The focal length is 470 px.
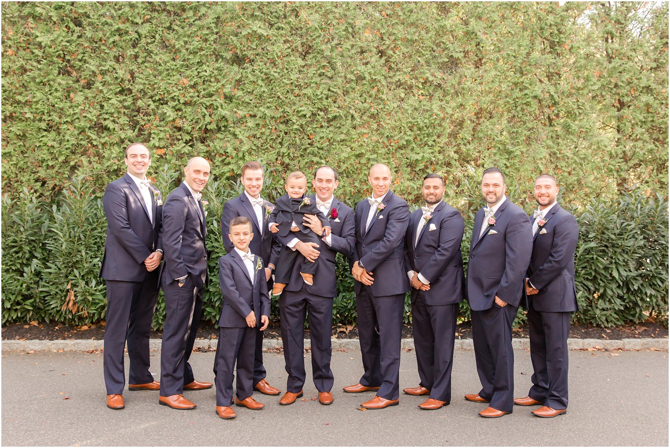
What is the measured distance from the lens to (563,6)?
26.3ft

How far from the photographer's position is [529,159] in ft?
26.5

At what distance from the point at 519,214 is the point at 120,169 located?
6.53m

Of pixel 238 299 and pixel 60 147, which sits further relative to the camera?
pixel 60 147

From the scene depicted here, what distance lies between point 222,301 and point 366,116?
384cm

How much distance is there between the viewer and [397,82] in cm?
811

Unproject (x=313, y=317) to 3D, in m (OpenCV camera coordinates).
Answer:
(-0.22, 0.97, 4.90)

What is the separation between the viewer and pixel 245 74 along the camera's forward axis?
7.89 meters

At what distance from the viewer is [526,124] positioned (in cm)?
806

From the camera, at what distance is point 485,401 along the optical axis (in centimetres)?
493

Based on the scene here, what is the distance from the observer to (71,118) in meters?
7.84

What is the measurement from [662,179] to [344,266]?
5793 millimetres

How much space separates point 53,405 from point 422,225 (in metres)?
4.16

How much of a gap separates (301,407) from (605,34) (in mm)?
7882

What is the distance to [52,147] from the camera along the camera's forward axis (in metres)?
7.90

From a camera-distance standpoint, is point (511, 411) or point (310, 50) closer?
point (511, 411)

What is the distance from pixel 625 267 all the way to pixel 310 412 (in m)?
5.38

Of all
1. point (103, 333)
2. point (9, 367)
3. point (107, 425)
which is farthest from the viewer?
point (103, 333)

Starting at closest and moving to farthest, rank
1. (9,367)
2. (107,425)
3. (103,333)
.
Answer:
1. (107,425)
2. (9,367)
3. (103,333)

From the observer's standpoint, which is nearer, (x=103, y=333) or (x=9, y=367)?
(x=9, y=367)

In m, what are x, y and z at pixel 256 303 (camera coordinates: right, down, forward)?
(-0.78, 0.79, 4.71)

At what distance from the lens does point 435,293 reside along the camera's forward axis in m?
4.82

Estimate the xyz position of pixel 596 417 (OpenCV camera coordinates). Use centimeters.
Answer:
(250, 185, 452)
